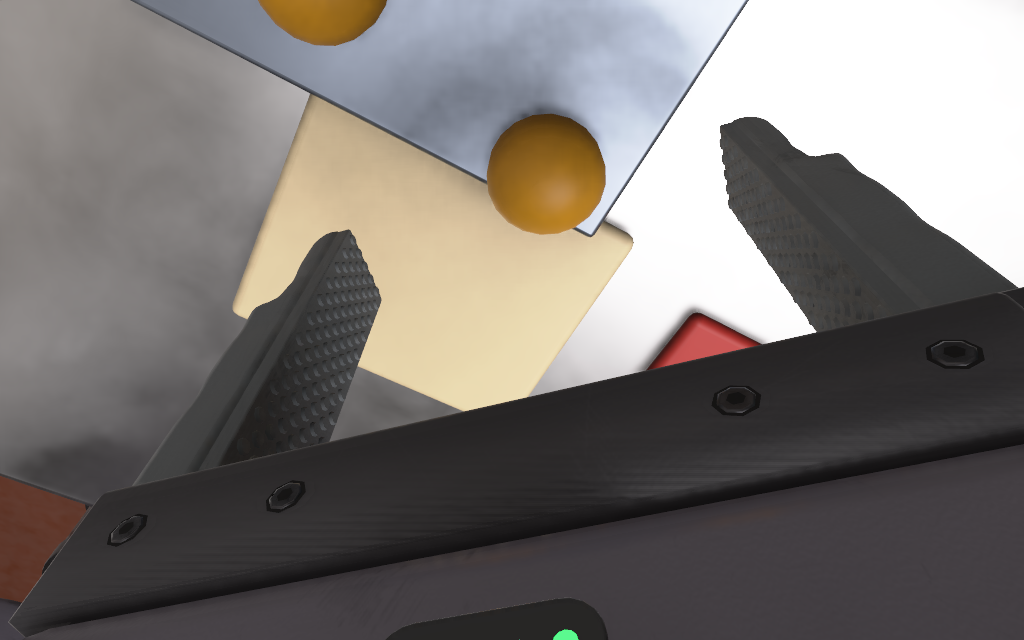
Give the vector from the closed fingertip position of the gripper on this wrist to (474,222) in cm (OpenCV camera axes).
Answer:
(-2.0, -0.6, 4.8)

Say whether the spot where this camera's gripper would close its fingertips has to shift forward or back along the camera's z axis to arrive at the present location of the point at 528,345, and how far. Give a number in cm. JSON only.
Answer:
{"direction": "forward", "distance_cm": 7.4}

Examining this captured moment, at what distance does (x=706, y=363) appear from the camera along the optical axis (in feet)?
0.24

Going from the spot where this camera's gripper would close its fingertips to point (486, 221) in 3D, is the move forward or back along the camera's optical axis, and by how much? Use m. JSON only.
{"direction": "forward", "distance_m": 0.048}

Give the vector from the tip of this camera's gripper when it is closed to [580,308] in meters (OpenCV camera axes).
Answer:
(0.018, 0.024, 0.065)

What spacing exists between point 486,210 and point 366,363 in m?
0.08

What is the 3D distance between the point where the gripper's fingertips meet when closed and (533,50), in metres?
0.05

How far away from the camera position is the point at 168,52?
0.21m

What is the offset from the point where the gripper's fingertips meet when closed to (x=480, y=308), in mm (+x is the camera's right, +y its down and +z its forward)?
(-19, 24, 66)

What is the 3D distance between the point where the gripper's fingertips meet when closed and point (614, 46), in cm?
5.4

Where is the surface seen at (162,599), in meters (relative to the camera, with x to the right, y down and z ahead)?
(-0.036, 0.029, 0.069)

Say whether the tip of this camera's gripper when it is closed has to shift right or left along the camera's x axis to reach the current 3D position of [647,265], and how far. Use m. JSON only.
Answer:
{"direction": "right", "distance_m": 0.043}

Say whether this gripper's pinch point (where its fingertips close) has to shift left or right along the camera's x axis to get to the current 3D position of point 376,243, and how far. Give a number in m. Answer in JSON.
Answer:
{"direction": "left", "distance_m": 0.055}

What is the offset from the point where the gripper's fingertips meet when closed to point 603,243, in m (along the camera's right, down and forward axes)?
(0.025, 0.001, 0.051)

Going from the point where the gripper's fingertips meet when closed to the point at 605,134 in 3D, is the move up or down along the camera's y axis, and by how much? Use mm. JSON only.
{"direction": "up", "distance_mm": 28}

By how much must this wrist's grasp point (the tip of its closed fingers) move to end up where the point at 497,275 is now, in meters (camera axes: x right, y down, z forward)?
(-0.012, 0.012, 0.058)

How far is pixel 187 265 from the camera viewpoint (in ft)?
0.82

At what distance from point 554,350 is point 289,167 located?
116 millimetres

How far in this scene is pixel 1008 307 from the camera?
6.7cm

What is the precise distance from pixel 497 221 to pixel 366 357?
0.255 ft
